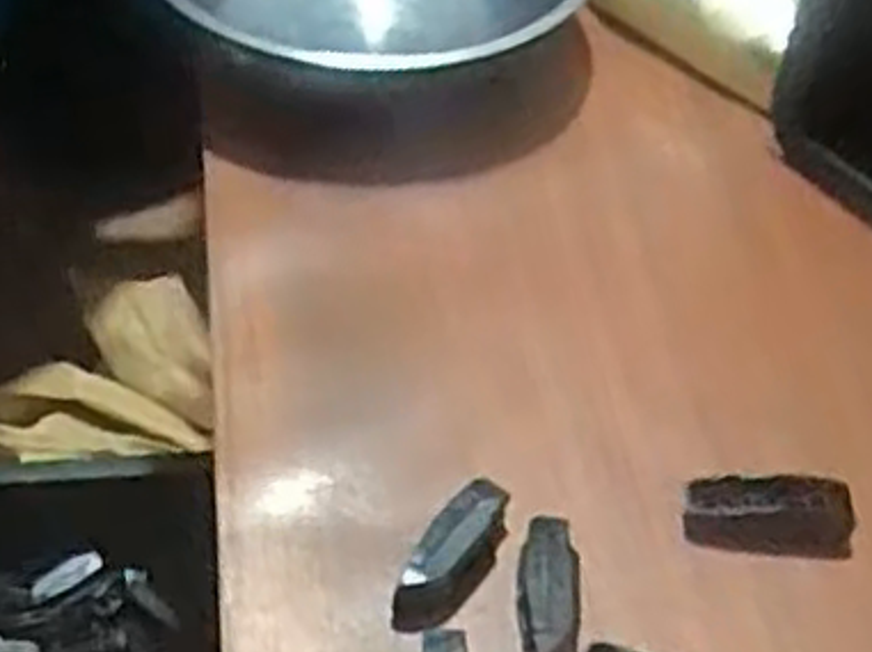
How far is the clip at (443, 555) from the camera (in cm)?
46.6
